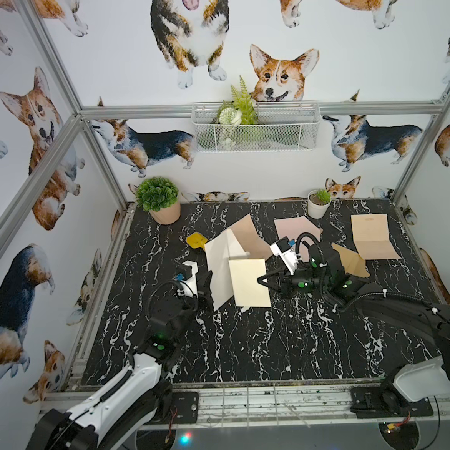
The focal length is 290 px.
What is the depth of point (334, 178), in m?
1.205
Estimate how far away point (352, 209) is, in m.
1.222
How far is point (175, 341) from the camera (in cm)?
64.7
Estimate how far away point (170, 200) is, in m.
1.058
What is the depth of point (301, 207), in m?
1.229
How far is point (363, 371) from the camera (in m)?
0.814
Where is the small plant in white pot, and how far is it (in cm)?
(319, 200), 113.1 cm
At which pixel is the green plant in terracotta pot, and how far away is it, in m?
(158, 196), 1.036 m
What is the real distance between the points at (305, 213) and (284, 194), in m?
0.133
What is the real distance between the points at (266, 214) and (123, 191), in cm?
61.5
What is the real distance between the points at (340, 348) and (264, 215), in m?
0.578
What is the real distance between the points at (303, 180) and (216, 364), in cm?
77.8
